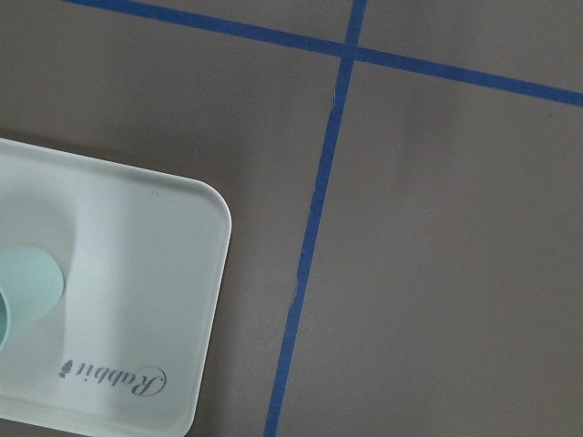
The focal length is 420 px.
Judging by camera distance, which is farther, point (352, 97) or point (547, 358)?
point (547, 358)

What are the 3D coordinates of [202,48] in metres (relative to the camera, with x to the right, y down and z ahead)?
(-0.069, -0.130, 0.325)

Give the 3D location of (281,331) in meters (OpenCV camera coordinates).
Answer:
(-0.009, 0.095, 0.348)

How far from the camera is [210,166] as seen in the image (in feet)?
1.095

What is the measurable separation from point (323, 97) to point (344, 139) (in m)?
0.036

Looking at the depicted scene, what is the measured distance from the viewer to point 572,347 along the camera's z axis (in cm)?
34.9

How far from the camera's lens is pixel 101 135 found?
0.332 m

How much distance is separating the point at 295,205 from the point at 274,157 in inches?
1.62

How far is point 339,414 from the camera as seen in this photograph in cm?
35.5

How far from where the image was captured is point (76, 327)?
34.5 cm

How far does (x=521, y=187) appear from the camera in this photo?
33.5 cm

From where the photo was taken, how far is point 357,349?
0.349 metres

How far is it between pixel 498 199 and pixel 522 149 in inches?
1.70

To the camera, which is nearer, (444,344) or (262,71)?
(262,71)

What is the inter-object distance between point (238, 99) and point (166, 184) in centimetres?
8.7

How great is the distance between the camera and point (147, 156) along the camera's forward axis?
333 mm

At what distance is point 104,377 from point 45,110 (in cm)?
22.1

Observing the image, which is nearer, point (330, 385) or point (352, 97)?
point (352, 97)

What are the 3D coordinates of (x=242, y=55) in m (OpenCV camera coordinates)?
(-0.038, -0.125, 0.325)

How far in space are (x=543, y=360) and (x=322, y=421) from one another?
0.192 meters

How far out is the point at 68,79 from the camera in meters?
0.327
